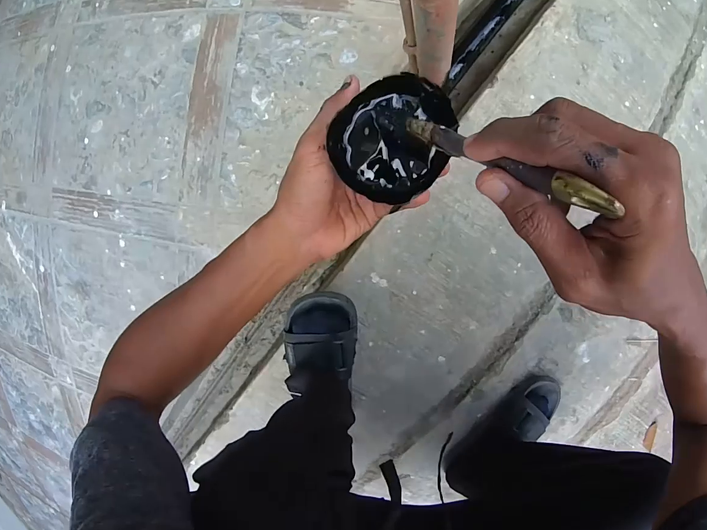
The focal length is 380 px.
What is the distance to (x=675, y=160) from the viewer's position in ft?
0.340

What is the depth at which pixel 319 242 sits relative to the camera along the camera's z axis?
283mm

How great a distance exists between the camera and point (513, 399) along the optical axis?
635mm

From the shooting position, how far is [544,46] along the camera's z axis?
48.4 cm

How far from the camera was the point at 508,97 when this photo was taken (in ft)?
1.685

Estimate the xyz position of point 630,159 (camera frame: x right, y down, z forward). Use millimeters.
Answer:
(99, -35, 103)

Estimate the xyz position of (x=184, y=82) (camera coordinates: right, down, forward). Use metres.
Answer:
(-0.281, -0.287, 0.511)

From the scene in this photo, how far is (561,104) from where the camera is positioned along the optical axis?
12.6cm

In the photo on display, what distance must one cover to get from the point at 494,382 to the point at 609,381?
0.266m

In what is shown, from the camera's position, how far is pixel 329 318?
0.550m

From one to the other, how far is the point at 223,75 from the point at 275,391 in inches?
21.99

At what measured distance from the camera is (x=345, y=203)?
0.297m

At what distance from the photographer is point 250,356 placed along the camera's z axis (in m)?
0.733

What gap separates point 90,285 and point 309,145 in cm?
62.6

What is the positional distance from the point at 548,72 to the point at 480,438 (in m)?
0.687

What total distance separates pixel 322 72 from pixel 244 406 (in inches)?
23.16

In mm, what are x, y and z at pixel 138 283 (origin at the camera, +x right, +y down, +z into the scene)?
(-396, 44, 610)
